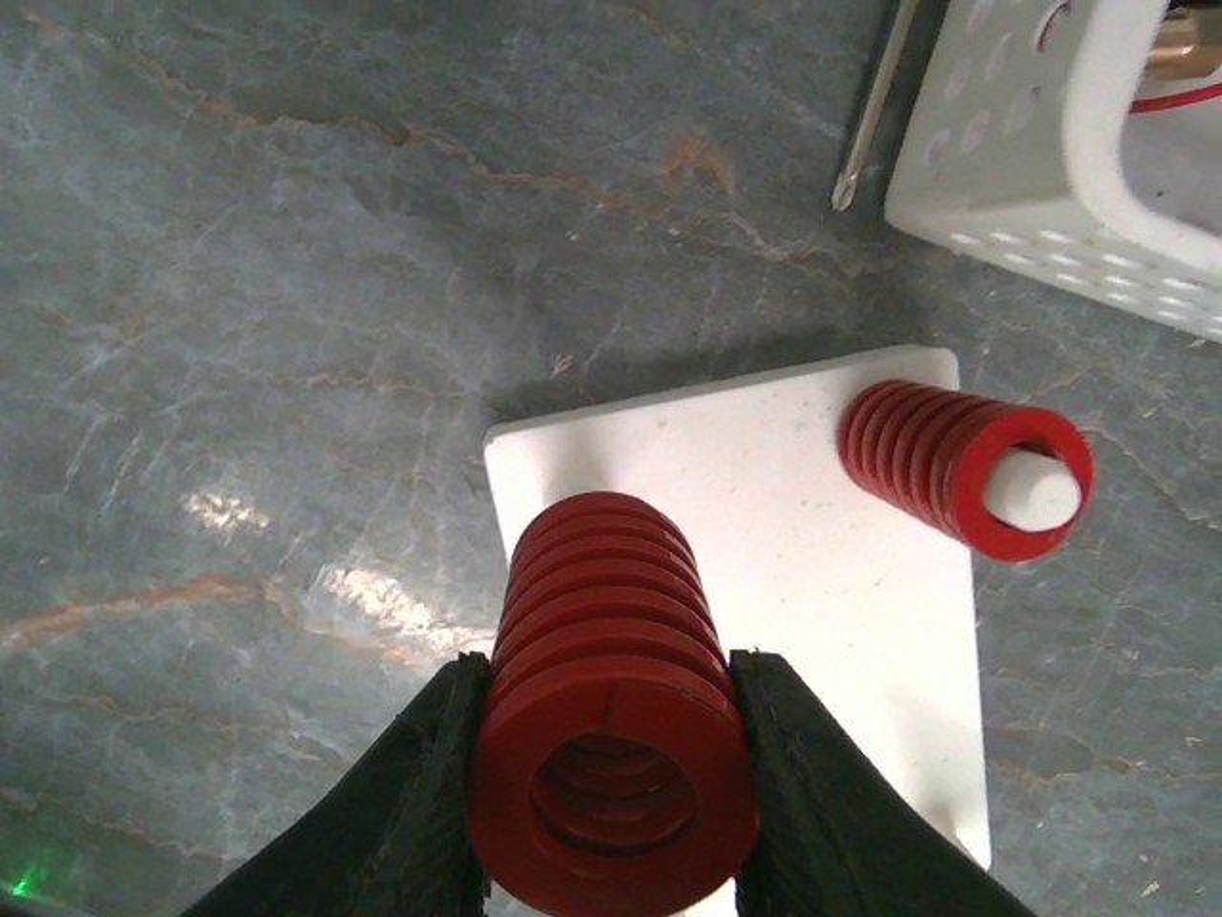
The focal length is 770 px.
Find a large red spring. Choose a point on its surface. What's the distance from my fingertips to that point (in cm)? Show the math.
Where the fingertips would meet: at (640, 750), depth ≈ 9.5 cm
Large red spring: at (923, 447), depth ≈ 15.2 cm
Forward = object depth - fingertip depth = 15.2 - 9.5 = 5.7 cm
Right of the fingertips ≈ 5.7 cm
Down from the fingertips ≈ -4.1 cm
Total distance = √(forward² + right² + down²) = √(5.7² + 5.7² + (-4.1)²) = 9.0 cm
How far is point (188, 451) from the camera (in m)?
0.18
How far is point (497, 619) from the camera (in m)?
0.21
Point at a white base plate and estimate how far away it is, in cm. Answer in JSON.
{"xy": [821, 574], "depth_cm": 20.0}
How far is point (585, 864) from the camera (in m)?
0.09
